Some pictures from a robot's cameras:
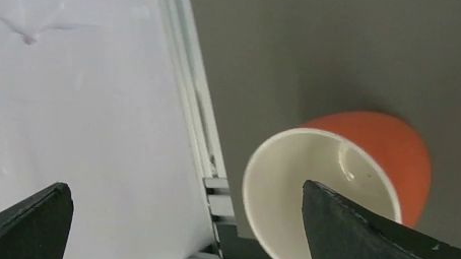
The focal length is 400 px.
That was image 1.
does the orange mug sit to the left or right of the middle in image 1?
right

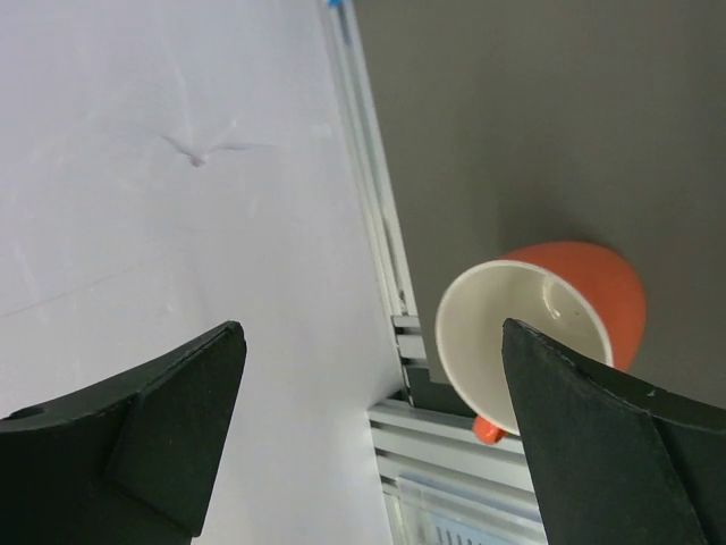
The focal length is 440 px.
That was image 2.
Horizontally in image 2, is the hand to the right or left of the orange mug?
left

